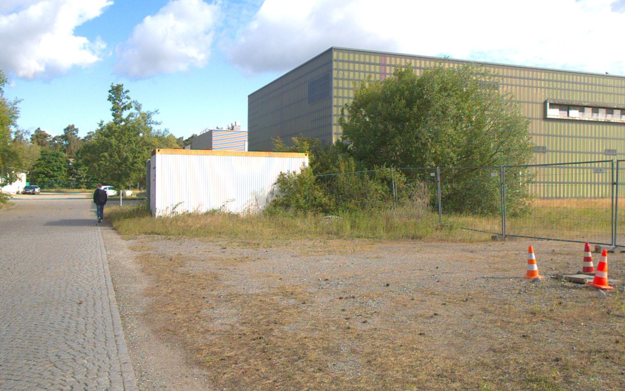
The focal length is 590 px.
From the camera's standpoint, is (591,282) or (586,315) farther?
(591,282)

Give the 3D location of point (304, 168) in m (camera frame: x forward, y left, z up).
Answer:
(23.46, 0.30, 1.02)

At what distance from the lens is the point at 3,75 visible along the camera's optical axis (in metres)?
38.4

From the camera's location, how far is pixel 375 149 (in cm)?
2621

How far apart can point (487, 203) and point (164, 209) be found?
1410 centimetres

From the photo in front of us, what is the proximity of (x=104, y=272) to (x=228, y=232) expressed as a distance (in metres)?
8.23

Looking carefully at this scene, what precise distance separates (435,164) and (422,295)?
16.4 metres

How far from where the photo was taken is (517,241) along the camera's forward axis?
1546cm

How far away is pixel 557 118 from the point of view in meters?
46.6

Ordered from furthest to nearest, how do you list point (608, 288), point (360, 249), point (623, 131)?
point (623, 131)
point (360, 249)
point (608, 288)

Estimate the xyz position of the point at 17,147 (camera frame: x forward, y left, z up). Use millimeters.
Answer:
(44859, 22344, 3442)

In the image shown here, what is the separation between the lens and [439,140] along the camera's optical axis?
24364 mm

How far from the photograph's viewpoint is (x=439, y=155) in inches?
1111

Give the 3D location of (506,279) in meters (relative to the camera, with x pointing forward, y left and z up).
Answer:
(9.25, -3.04, -1.26)

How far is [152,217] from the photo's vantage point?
68.6 feet

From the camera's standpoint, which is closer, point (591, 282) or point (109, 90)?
point (591, 282)

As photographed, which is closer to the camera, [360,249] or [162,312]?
[162,312]

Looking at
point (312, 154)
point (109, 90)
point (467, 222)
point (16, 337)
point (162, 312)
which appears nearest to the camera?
point (16, 337)

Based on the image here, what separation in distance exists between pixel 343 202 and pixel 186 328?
54.8 ft

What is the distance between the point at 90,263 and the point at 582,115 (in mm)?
45360

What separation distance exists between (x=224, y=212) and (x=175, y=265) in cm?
1097

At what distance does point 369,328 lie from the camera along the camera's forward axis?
21.1ft

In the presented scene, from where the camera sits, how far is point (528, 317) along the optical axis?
6.72 m
